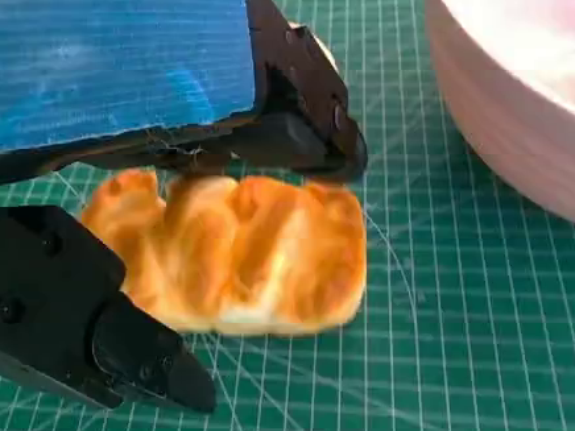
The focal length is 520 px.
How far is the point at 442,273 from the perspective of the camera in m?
0.22

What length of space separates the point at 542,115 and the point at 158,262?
129mm

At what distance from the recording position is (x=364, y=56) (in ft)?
0.95

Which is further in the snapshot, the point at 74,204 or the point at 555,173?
the point at 74,204

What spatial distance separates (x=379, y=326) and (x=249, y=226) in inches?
2.67

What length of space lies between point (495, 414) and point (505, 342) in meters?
0.03

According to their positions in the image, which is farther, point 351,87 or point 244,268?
point 351,87

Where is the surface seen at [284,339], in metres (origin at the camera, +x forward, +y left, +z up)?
(0.208, 0.001, -0.049)

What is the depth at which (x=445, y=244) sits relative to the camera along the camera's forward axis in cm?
22.6

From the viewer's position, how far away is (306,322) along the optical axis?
17.9 centimetres

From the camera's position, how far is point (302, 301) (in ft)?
0.59

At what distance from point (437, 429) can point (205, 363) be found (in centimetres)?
8.9

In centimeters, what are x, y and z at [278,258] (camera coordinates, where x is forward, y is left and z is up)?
(17.9, 0.3, -1.5)

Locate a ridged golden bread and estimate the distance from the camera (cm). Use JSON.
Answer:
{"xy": [235, 249], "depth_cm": 18.4}

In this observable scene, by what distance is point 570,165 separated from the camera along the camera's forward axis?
0.15 metres

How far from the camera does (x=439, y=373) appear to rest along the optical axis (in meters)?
0.20

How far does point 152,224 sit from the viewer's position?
0.19 m

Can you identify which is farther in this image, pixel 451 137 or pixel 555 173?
pixel 451 137
